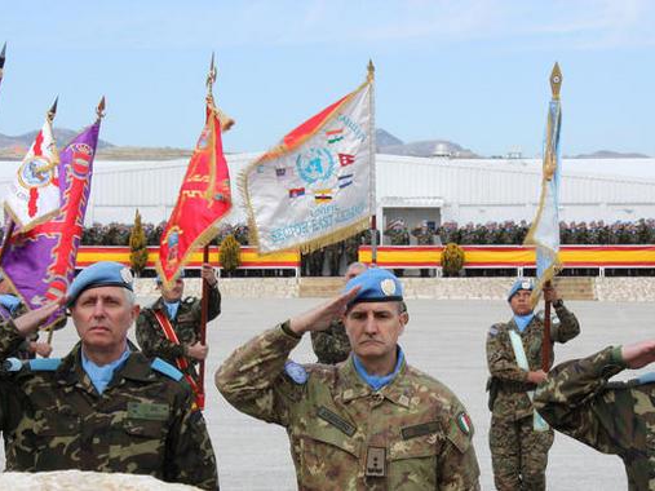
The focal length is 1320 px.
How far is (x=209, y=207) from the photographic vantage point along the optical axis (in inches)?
367

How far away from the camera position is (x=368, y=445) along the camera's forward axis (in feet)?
14.0

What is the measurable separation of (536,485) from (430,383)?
14.3ft

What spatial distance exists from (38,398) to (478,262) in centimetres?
2798

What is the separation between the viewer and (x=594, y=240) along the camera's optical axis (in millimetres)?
33276

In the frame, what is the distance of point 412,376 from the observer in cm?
440

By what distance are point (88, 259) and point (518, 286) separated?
2370cm

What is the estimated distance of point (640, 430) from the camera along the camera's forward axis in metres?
4.20

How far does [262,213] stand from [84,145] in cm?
178

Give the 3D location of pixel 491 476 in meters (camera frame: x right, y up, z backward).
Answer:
(1.27, -1.79, -10.22)

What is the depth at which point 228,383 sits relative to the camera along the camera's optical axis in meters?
4.32

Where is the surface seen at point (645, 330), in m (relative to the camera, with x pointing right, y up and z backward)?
(5.50, -1.47, -22.76)

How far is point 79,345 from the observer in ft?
14.9

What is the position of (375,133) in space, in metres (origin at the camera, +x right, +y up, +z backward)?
(0.30, 0.70, -8.21)

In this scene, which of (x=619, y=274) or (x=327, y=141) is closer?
(x=327, y=141)

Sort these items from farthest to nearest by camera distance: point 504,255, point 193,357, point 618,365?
point 504,255 > point 193,357 > point 618,365

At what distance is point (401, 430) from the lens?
4274 millimetres

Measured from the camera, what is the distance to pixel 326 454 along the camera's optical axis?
4321mm

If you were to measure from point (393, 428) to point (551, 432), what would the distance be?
436cm

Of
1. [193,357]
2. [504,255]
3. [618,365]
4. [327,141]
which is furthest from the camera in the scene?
[504,255]

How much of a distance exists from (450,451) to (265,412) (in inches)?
24.6

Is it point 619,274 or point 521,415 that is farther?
point 619,274
